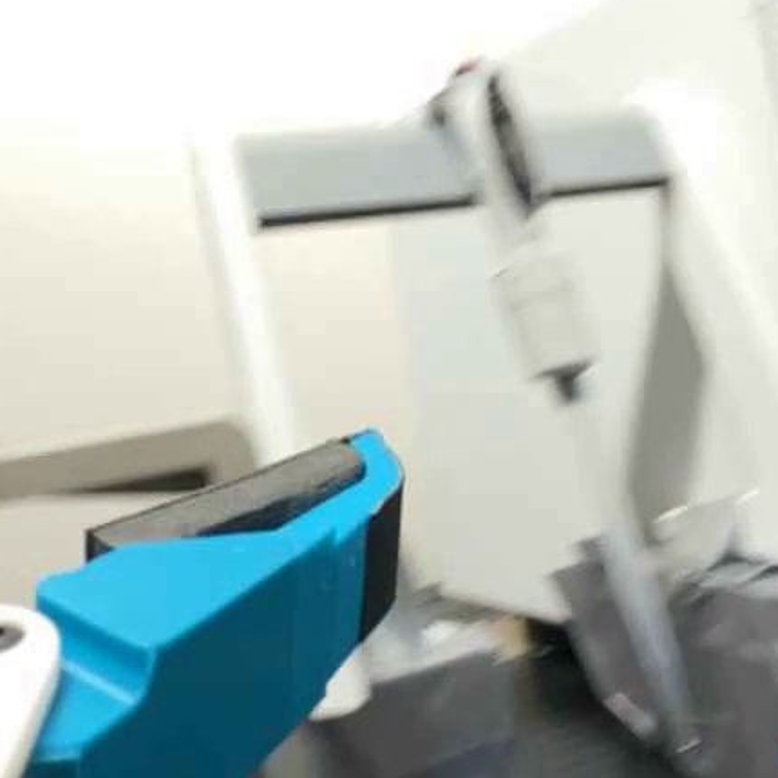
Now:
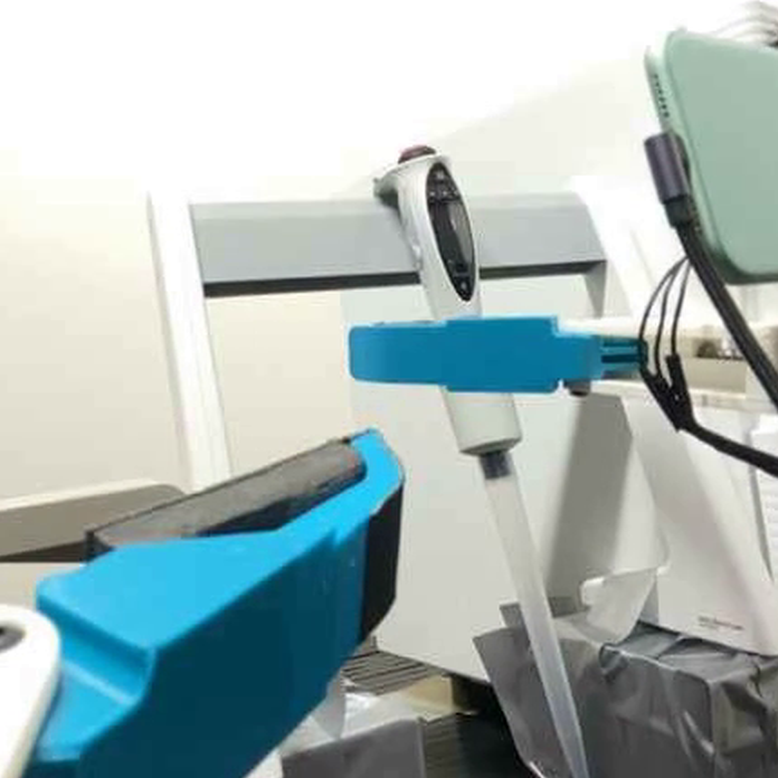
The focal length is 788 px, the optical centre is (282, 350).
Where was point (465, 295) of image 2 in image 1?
[524, 217]
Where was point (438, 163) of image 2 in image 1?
[493, 77]
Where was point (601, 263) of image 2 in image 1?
[675, 177]
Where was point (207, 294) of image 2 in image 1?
[260, 227]
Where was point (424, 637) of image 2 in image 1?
[488, 579]
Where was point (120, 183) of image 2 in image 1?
[163, 135]
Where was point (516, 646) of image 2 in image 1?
[593, 582]
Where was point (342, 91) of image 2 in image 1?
[387, 25]
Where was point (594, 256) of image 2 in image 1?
[668, 170]
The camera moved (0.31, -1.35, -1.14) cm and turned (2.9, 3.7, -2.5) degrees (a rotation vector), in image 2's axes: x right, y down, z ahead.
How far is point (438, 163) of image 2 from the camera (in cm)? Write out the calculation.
In image 1: (493, 77)
Lens distortion: small
Without the rotation = (493, 77) rotated by (-2.9, -3.7, 2.5) degrees = (447, 133)
Shift in y = 133 - 163 = -30 px
Pixels from centre = 133 - 350 = -217 px
Depth = (focal length × move down - pixels from centre × move ahead) / shift = (788 × (-1.35) - (-217) × (-1.14)) / (-30) = (-1063.8 - 247.38) / (-30) = -1311.18 / (-30) = 43.7 cm
